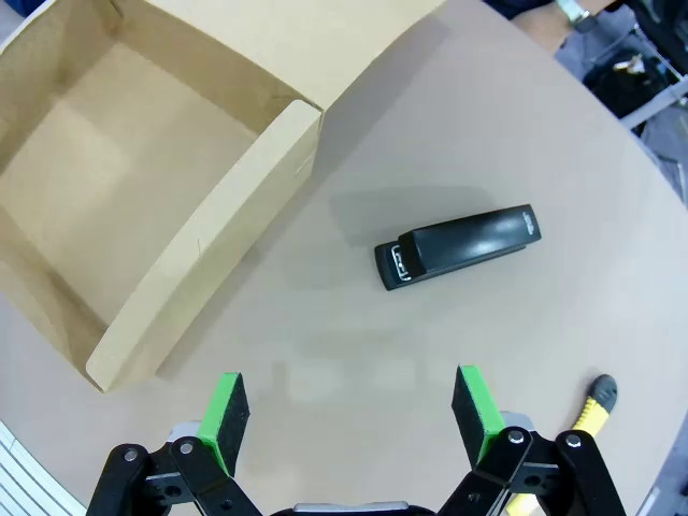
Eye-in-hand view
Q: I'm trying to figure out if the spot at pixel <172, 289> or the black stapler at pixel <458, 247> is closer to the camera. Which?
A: spot at pixel <172, 289>
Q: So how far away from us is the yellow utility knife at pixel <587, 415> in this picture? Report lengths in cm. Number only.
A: 26.7
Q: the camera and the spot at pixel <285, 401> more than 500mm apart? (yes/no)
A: No.
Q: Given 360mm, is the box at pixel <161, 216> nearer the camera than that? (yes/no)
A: Yes.
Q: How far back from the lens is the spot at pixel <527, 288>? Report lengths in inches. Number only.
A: 11.3
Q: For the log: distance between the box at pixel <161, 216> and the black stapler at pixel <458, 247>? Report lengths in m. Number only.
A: 0.200
